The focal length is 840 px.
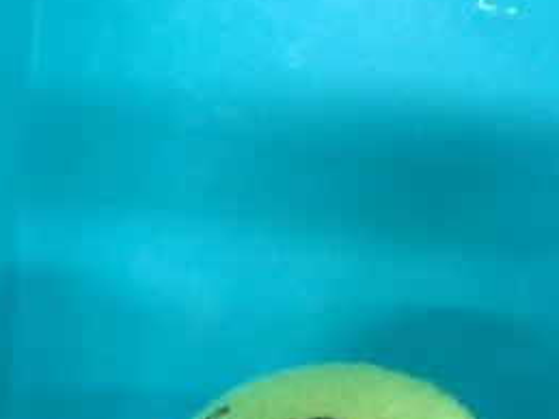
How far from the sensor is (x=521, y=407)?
22.0cm

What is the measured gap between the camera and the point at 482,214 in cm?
20.9

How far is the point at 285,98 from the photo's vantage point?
0.669 ft

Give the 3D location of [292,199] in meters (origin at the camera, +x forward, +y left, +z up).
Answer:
(0.209, -0.004, 0.002)

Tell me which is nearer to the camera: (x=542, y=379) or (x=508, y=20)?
(x=508, y=20)

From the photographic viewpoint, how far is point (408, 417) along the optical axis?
0.135m

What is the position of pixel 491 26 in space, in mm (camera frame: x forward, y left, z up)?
(198, -51, 44)

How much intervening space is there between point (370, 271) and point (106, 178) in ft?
0.225

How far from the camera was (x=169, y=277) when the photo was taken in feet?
0.703

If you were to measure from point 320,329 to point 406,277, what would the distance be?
0.026 metres

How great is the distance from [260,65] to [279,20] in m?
0.012

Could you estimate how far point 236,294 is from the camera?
0.215 metres

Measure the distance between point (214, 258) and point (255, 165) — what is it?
0.026m

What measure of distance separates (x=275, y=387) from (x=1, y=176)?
92 mm

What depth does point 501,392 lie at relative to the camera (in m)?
0.219

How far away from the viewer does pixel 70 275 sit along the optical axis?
215mm

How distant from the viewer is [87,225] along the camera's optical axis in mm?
212

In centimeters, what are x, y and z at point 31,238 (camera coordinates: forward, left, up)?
(21.4, 6.0, -0.7)

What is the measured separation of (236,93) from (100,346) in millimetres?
73
